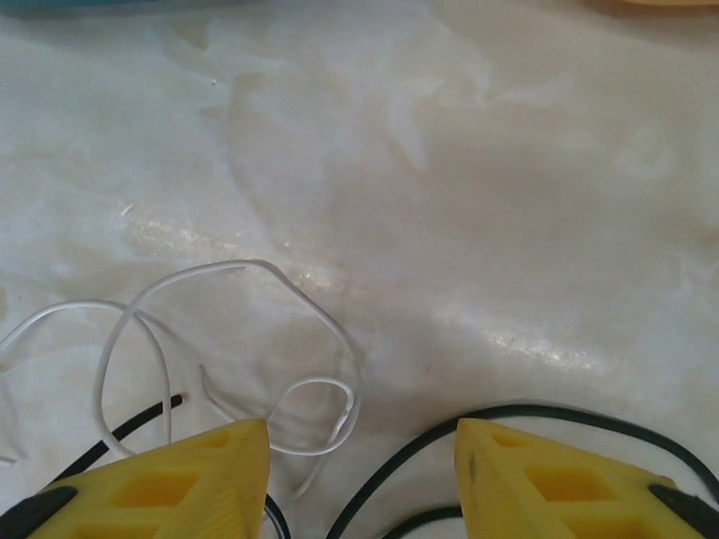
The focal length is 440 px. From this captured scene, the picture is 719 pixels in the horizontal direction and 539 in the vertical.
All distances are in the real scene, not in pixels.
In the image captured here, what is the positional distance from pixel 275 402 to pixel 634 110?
127 mm

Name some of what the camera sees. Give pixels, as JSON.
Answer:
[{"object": "black wire", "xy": [512, 411]}]

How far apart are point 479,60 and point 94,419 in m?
0.149

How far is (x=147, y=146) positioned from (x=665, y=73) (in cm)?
14.3

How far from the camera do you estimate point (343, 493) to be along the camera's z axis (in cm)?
12.6

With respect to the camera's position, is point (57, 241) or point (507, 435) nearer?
point (507, 435)

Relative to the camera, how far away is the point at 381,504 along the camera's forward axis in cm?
12.5

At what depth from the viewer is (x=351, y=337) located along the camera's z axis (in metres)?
0.124

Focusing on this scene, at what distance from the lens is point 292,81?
0.122 metres

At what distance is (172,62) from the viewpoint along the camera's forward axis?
0.404 feet

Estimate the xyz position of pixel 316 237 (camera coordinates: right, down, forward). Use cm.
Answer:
(-1.2, -1.0, 12.3)

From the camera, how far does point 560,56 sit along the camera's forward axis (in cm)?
11.8

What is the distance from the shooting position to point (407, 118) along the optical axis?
121mm

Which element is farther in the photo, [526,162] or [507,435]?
[526,162]

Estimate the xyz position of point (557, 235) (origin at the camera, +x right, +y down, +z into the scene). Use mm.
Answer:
(54, -11, 120)

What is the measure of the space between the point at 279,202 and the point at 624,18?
0.105m

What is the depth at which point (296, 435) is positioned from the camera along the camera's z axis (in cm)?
12.6
